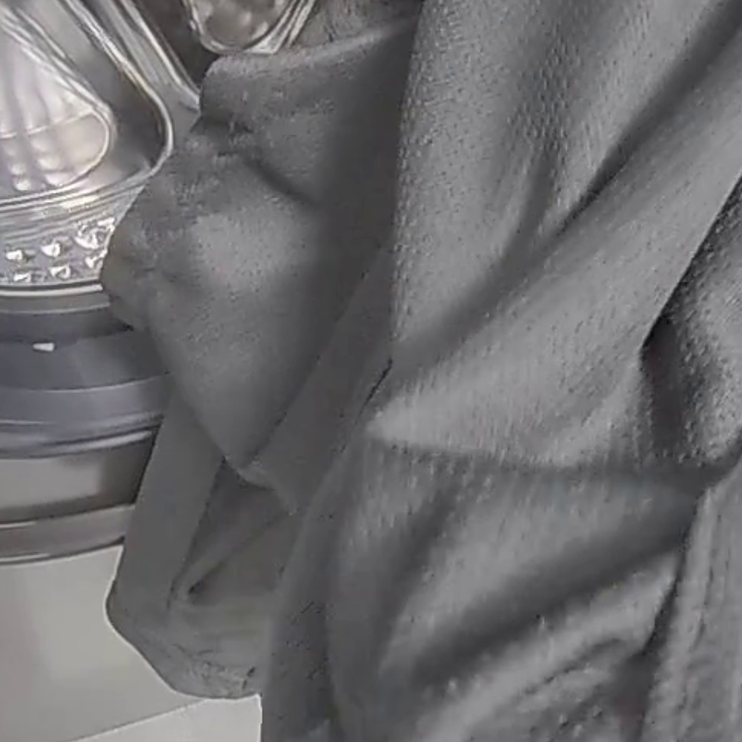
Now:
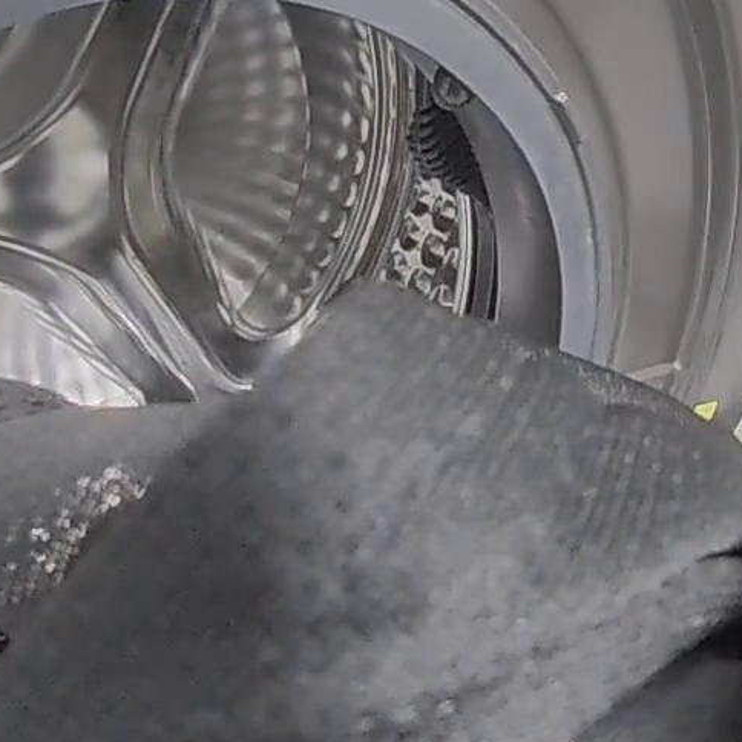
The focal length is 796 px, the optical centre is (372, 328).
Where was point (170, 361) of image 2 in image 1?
[140, 75]
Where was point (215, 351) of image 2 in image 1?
[185, 65]
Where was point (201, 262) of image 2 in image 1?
out of view
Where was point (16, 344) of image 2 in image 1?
out of view
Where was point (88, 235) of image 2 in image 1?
out of view
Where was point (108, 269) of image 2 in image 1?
out of view
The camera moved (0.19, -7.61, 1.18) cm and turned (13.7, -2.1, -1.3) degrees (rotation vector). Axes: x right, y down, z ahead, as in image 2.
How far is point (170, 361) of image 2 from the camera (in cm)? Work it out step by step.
In image 1: (140, 75)
Lens distortion: too large to triangulate
Depth by eye ≈ 56.2 cm
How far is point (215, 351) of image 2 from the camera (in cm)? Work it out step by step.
In image 1: (185, 65)
Lens distortion: too large to triangulate
Depth by eye ≈ 58.1 cm
